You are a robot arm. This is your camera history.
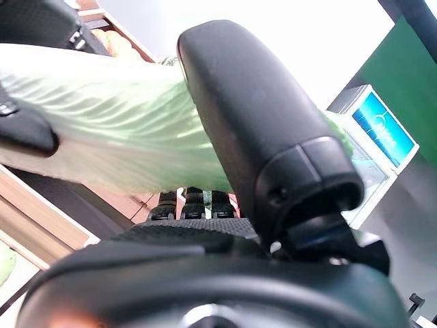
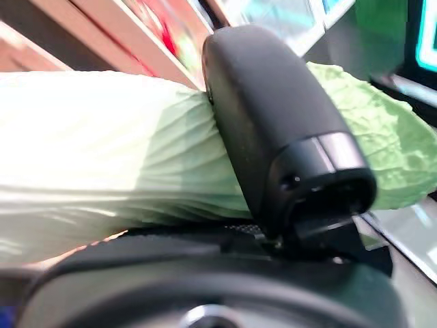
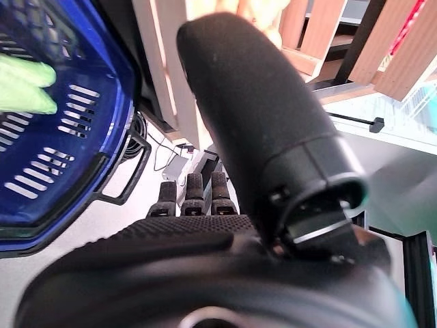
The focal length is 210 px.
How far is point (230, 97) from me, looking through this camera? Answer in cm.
6.7 cm
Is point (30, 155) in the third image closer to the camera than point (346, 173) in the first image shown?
no
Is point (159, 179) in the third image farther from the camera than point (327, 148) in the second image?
yes
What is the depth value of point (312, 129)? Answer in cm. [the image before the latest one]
5.4 cm
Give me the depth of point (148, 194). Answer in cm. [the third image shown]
104.9 cm
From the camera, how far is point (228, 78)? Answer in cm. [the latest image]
6.9 cm
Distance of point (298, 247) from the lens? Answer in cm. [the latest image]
5.9 cm
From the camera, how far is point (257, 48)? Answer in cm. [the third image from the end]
7.2 cm
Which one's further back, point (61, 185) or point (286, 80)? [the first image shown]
point (61, 185)
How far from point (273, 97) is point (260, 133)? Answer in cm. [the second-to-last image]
1.2 cm
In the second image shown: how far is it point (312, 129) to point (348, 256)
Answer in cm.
3.6 cm
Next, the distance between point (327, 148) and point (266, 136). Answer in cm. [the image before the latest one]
1.5 cm
